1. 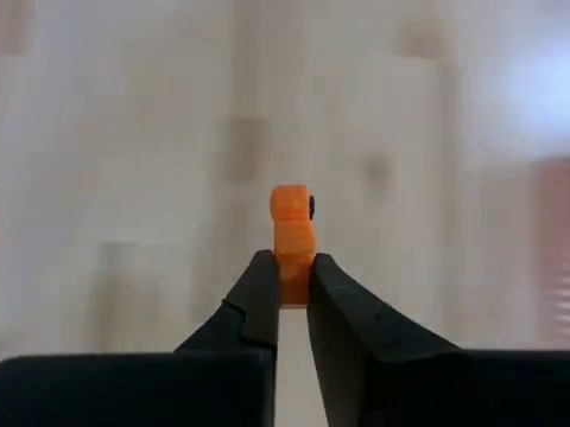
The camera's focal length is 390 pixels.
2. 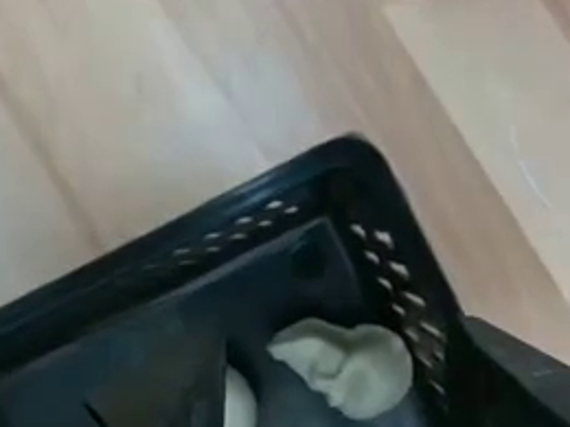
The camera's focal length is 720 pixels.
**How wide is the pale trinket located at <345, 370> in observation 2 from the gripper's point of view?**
I'd say 21 millimeters.

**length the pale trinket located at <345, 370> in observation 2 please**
Around 30 millimeters, longest side.

